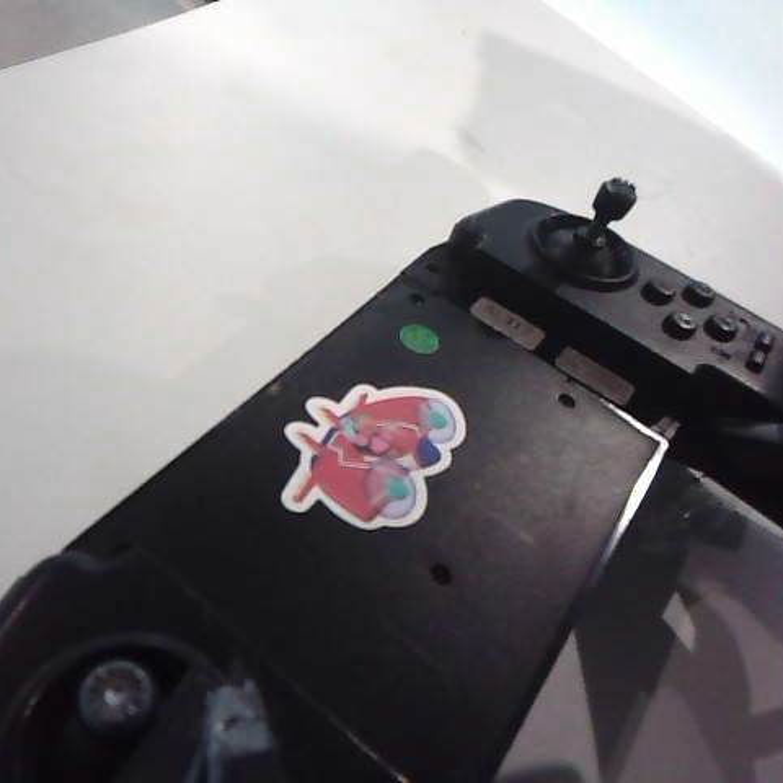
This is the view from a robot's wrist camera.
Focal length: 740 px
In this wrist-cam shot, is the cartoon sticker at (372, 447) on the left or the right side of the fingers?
Pretty sure it's right.
